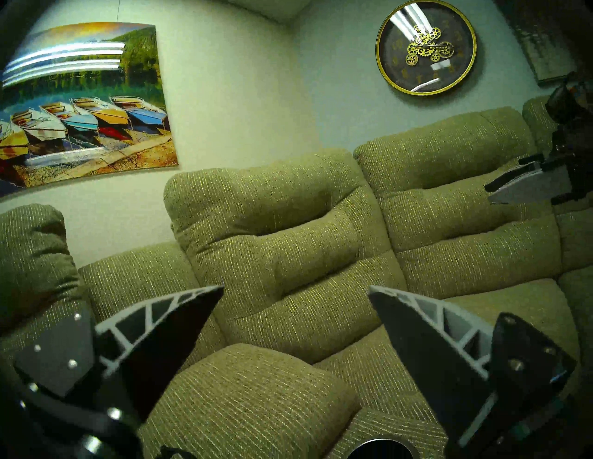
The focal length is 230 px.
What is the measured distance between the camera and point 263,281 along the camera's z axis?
25.12 inches

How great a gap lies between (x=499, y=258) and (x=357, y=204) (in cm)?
52.3

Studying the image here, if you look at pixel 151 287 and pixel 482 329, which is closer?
pixel 482 329

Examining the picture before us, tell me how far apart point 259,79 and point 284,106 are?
0.797 feet

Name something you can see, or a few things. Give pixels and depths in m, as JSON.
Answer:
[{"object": "round clock", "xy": [426, 48], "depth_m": 1.049}]

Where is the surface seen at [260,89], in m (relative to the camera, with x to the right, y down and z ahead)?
(-0.229, -0.925, 1.391)

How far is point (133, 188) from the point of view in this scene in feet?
2.748

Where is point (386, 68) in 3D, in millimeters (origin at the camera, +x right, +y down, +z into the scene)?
(553, -991, 1230)

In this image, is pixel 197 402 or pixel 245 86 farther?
pixel 245 86

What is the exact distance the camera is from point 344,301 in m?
0.682

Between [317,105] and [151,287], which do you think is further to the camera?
[317,105]

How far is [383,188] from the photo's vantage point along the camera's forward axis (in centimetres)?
85.7

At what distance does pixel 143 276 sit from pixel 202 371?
1.026 ft

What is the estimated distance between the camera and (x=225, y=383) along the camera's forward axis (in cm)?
37.8

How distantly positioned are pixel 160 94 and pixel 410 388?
1401 mm

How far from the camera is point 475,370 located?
0.050 metres

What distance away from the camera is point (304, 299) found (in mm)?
675

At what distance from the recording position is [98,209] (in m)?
0.738
